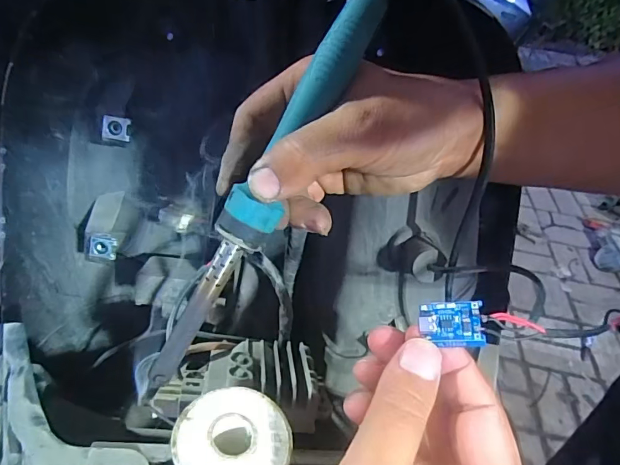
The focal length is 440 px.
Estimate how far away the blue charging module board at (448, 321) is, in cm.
20.1
